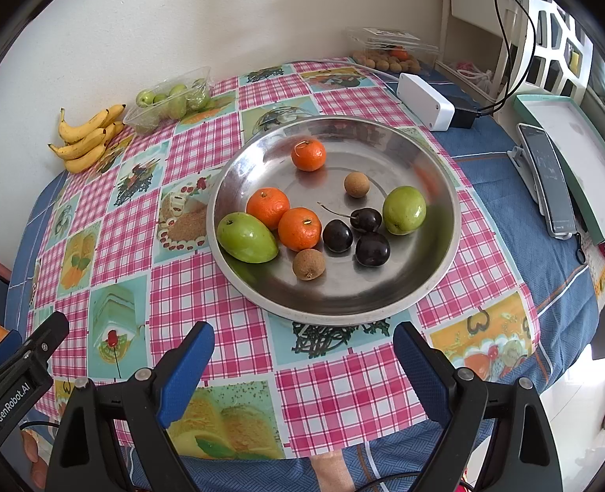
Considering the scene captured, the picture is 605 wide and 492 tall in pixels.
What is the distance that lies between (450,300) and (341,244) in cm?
11.0

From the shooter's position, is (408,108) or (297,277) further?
(408,108)

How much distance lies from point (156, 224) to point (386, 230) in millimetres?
266

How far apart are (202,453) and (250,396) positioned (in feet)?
0.26

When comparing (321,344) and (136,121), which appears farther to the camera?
(136,121)

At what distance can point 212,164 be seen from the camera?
0.29 meters

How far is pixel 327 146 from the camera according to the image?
27.5cm

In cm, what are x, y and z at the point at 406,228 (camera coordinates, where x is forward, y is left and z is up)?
(19.2, -8.9, 1.5)

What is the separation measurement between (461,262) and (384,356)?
11.6 centimetres

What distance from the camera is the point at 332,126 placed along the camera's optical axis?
10.44 inches

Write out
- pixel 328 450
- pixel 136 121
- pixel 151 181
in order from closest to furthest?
1. pixel 328 450
2. pixel 151 181
3. pixel 136 121

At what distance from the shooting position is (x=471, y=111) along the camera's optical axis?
25.9 cm

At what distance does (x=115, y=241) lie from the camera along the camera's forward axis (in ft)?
0.86

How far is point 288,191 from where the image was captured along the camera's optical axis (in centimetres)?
25.5

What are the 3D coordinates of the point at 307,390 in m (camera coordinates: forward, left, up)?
(0.160, -0.004, -0.110)

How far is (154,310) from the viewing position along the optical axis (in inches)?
8.22

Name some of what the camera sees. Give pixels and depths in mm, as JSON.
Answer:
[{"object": "round green fruit", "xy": [404, 210], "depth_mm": 189}, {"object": "silver bowl", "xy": [441, 177], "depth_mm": 204}, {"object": "white box", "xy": [425, 102], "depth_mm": 271}, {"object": "long green fruit", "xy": [247, 238], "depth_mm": 185}]

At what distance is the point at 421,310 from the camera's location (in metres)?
0.18
